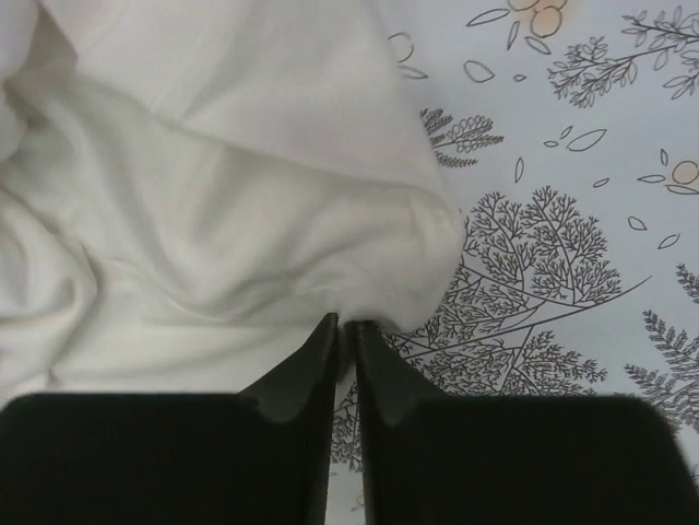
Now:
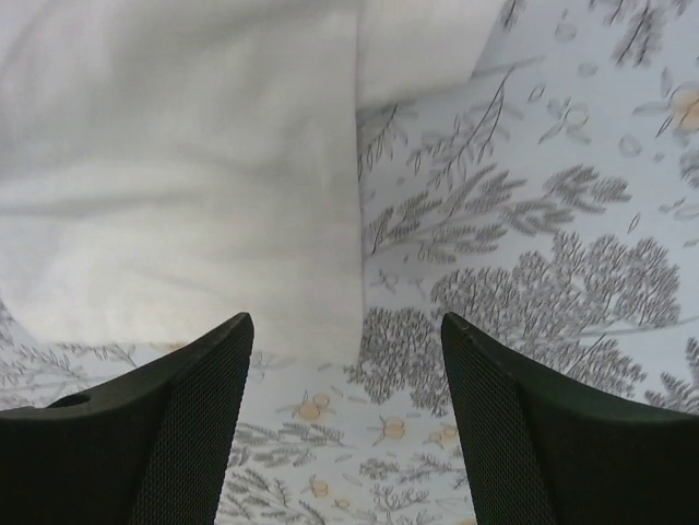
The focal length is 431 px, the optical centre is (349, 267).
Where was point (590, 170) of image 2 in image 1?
[439, 113]
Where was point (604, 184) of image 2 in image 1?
[463, 127]
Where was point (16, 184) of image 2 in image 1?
out of view
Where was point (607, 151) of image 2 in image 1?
[453, 83]
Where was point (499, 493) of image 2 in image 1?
on the gripper
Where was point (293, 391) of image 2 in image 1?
hidden
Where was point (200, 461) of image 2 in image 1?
on the gripper
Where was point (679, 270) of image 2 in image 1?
[599, 220]
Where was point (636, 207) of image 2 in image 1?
[514, 150]
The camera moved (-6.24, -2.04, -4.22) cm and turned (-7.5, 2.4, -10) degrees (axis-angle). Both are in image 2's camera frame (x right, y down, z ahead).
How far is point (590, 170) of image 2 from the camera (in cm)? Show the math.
Match in image 1: (439, 113)
Lens distortion: small
Corrected for the turn = (439, 113) rotated by (7.5, -2.4, 10) degrees = (456, 66)
Disparity in x = 456 − 590 = -134 px
Pixels from centre = 456 − 349 = 107 px
Depth = (focal length × move right − pixels from centre × move ahead) ÷ disparity = (431 × (-6.24) − 107 × (-4.22)) ÷ (-134) = (-2689.44 − (-451.54)) ÷ (-134) = -2237.9 ÷ (-134) = 16.7 cm
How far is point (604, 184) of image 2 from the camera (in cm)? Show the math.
Match in image 1: (463, 127)
Lens distortion: small
Corrected for the turn = (463, 127) rotated by (7.5, -2.4, 10) degrees = (477, 86)
Disparity in x = 477 − 604 = -127 px
Pixels from centre = 477 − 349 = 128 px
Depth = (focal length × move right − pixels from centre × move ahead) ÷ disparity = (431 × (-6.24) − 128 × (-4.22)) ÷ (-127) = (-2689.44 − (-540.16)) ÷ (-127) = -2149.28 ÷ (-127) = 16.9 cm
